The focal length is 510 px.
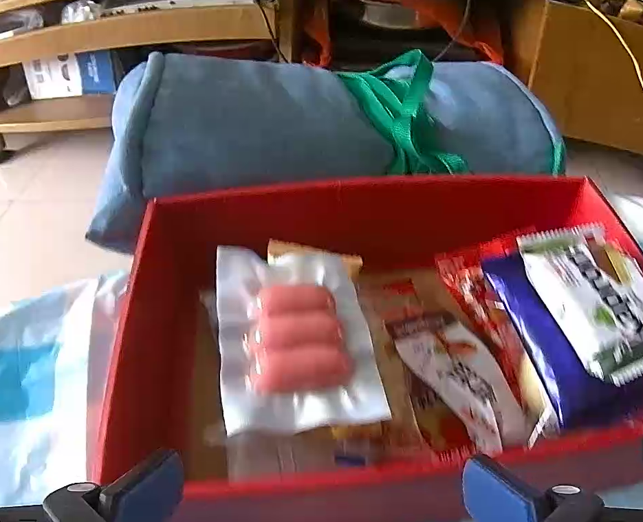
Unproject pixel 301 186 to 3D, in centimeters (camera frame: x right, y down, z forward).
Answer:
(-1.2, -4.4, 29.8)

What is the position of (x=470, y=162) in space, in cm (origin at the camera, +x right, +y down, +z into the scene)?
(11.2, -7.8, 37.9)

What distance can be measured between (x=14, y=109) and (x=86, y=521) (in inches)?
44.71

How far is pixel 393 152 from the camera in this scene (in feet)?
1.234

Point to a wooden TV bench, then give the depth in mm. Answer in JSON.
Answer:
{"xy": [190, 16], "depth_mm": 734}

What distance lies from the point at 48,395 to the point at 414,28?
32.17 inches

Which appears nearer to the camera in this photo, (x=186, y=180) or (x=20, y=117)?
(x=186, y=180)

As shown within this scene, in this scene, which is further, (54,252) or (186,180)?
(54,252)

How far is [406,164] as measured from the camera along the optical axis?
14.72 inches

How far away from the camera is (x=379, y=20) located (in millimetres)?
834

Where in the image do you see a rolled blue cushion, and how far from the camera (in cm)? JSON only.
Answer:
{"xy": [328, 120], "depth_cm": 36.2}

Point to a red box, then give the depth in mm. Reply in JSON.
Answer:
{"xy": [300, 508], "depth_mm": 180}

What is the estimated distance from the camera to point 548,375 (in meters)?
0.214

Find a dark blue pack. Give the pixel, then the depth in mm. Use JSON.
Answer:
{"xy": [548, 353], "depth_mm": 219}

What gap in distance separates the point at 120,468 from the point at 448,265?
0.206 m

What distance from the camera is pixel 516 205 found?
0.315 m

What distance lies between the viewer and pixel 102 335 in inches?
11.83

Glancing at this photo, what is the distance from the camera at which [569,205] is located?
1.042 ft

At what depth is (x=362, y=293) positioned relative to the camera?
0.886 feet

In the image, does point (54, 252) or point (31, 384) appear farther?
point (54, 252)

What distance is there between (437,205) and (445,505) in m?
0.181
